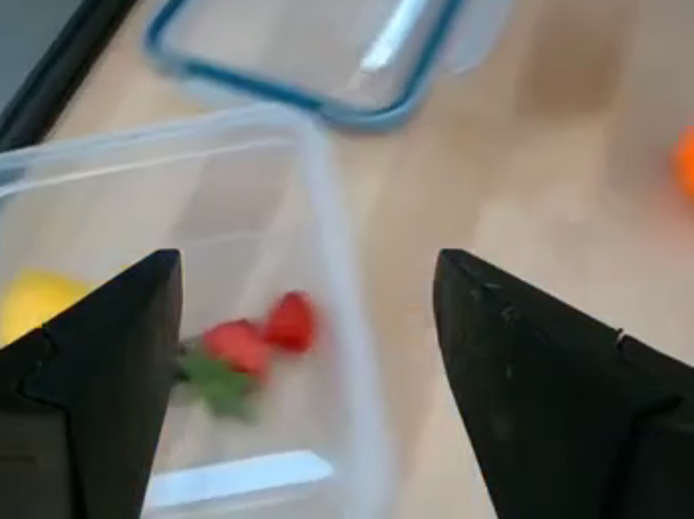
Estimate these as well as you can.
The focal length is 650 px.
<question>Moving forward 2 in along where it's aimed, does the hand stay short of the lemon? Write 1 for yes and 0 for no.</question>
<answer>1</answer>
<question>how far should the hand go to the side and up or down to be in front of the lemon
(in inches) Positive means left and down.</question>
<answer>[+3.9, +3.4]</answer>
